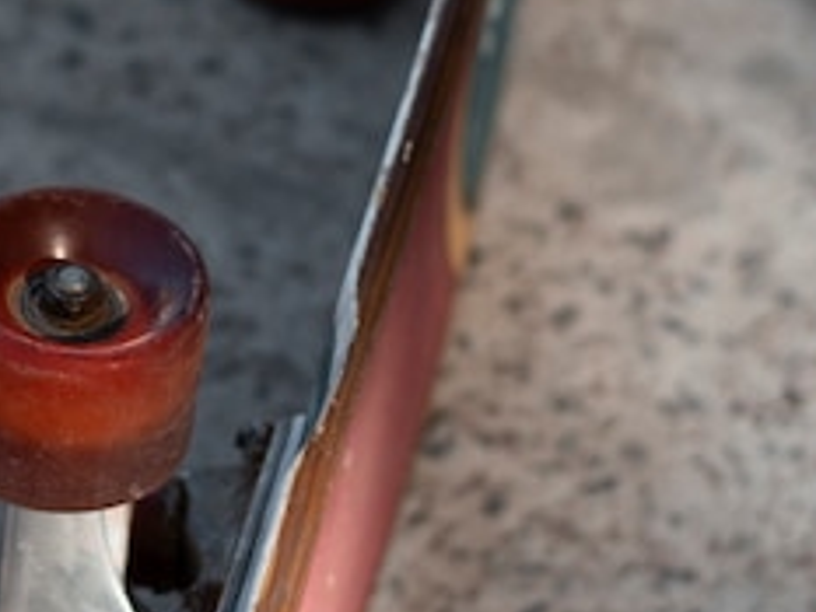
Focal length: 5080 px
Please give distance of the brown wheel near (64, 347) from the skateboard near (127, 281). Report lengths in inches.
~1.2 inches
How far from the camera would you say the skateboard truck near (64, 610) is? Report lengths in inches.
~42.7 inches
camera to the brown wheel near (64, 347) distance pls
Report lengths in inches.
~40.0 inches
